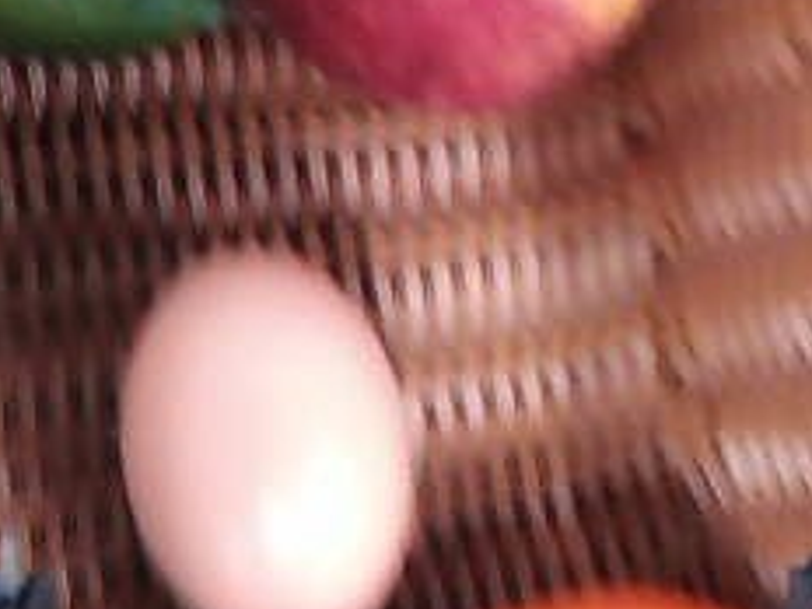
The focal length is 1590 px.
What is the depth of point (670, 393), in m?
0.278
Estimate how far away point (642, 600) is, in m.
0.240
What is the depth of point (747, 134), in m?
0.260
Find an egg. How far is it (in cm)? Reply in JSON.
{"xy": [264, 428], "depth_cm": 22.9}
